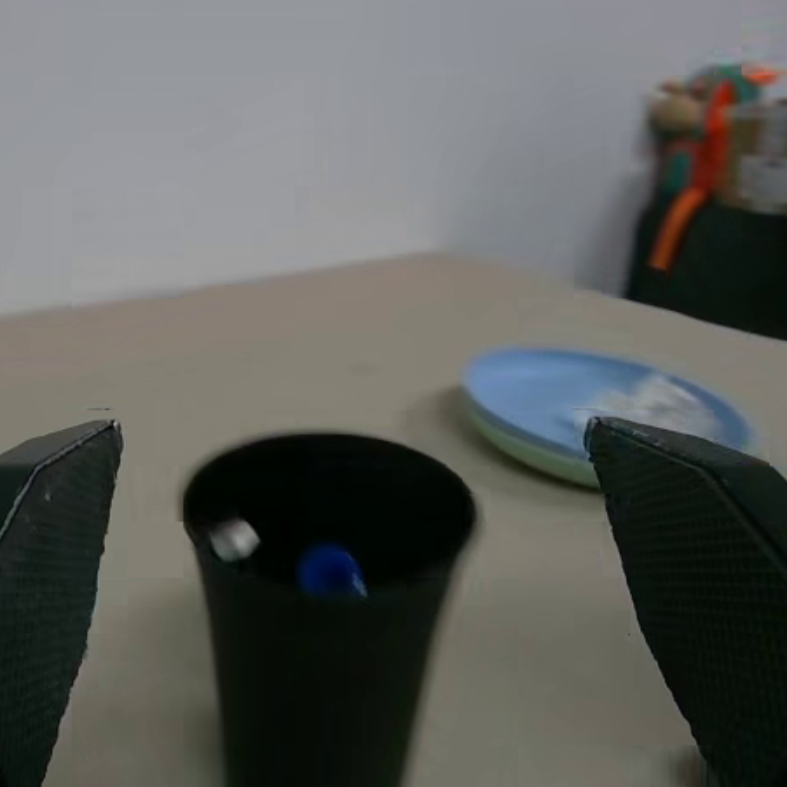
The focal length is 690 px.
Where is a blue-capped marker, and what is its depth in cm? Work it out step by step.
Position in the image: (327, 566)
Edges: (299, 570), (360, 570)
Size in the image = 360 - 299 = 61 px
Real size: about 2.0 cm
Depth = focal length * real size / size in the image = 690 * 2.0 / 61 = 22.6 cm
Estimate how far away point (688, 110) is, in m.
1.031
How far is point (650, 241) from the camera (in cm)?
115.8
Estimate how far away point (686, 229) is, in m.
1.114
